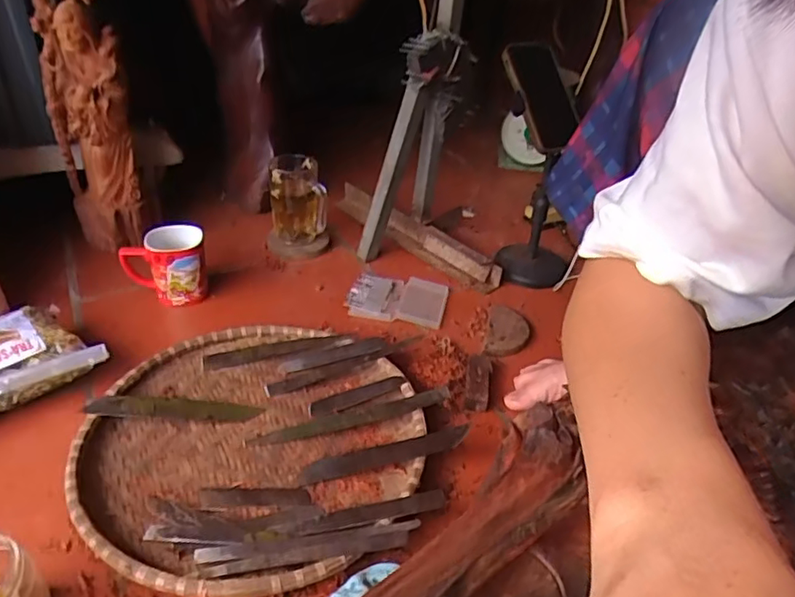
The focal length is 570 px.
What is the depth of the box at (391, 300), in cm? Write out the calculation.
Endpoints: (348, 291), (445, 307)
Actual span: about 14.3 cm
Span in the image = sqrt((445 - 348)^2 + (307 - 291)^2) = 98 px
Depth = focal length * actual span / span in the image = 570 * 14.3 / 98 = 83.2 cm
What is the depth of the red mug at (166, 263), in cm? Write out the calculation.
Endpoints: (119, 262), (205, 262)
Actual span: about 11.9 cm
Span in the image = 205 - 119 = 86 px
Depth = focal length * actual span / span in the image = 570 * 11.9 / 86 = 78.9 cm
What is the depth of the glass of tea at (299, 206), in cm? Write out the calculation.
Endpoints: (299, 154), (298, 259)
Actual span: about 16.5 cm
Span in the image = sqrt((299 - 298)^2 + (259 - 154)^2) = 105 px
Depth = focal length * actual span / span in the image = 570 * 16.5 / 105 = 89.6 cm
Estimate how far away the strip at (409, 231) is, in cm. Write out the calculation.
Endpoints: (344, 194), (499, 284)
Actual span: about 29.5 cm
Span in the image = sqrt((499 - 344)^2 + (284 - 194)^2) = 179 px
Depth = focal length * actual span / span in the image = 570 * 29.5 / 179 = 93.9 cm
